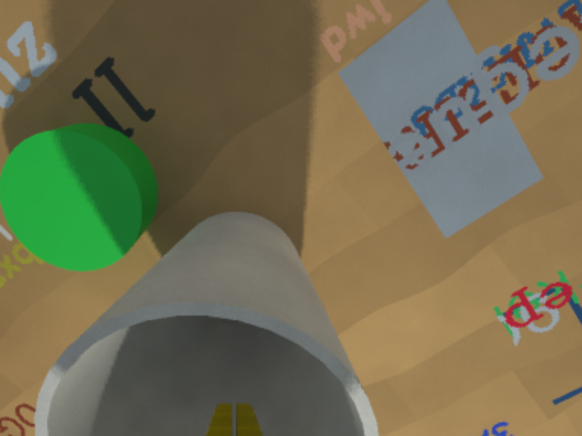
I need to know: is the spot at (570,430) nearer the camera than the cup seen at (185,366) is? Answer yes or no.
no
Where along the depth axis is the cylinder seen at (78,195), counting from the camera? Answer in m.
0.161 m
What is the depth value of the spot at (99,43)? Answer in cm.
17.1 cm
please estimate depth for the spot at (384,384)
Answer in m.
0.220 m
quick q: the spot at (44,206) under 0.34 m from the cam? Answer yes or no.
yes
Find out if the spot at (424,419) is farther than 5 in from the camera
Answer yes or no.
yes
